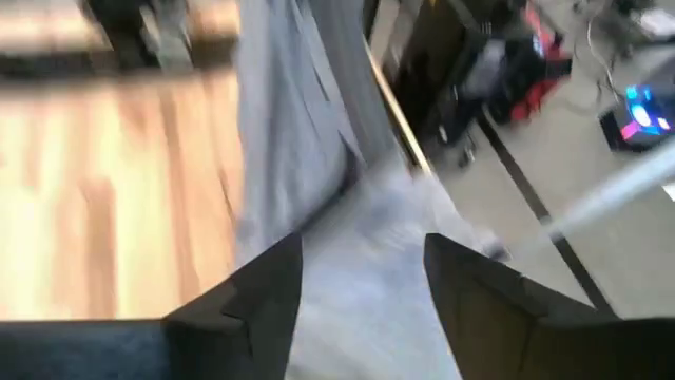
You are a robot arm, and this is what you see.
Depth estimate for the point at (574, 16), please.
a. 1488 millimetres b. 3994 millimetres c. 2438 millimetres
c. 2438 millimetres
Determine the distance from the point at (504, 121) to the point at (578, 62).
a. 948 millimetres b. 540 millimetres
a. 948 millimetres
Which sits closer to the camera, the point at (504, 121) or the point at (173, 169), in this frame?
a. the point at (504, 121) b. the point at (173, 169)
b. the point at (173, 169)
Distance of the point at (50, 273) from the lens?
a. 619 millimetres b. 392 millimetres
b. 392 millimetres
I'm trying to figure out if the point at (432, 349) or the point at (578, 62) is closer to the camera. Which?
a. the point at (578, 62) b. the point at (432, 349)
b. the point at (432, 349)
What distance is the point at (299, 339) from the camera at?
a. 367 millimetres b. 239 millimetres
a. 367 millimetres
